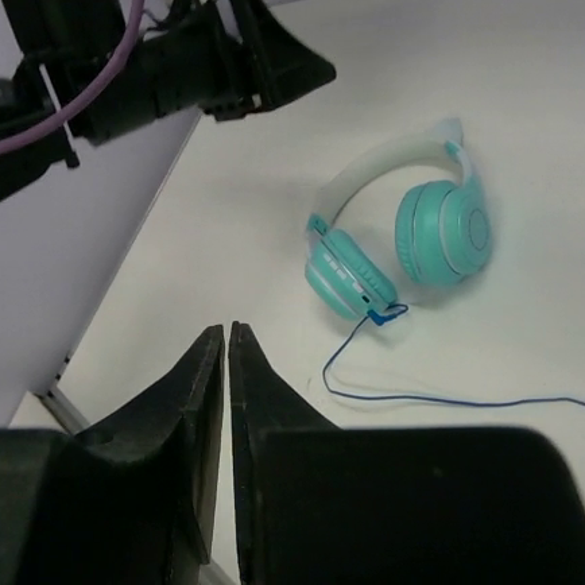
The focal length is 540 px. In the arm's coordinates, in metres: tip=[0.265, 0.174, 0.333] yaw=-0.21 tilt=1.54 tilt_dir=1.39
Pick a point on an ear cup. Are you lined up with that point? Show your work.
Ear cup: pixel (425, 262)
Where the gripper would land if it went straight down: (546, 522)
Offset right in the image ≈ -0.011 m
Offset up in the image ≈ 0.172 m
Image right, in the arm's axes = (cos(yaw), sin(yaw)) = (cos(-0.21), sin(-0.21)) = (0.978, -0.208)
Image up, in the arm's axes = (-sin(yaw), cos(yaw)) = (0.208, 0.978)
Move = offset right * image right + offset up * image up = -0.011 * (0.978, -0.208) + 0.172 * (0.208, 0.978) = (0.025, 0.171) m
Target = tip + move = (0.265, 0.174) + (0.025, 0.171) = (0.290, 0.345) m
Length of the move = sqrt(0.025^2 + 0.171^2) = 0.173 m
Lined up (within 0.02 m)? 0.173 >= 0.02, so no
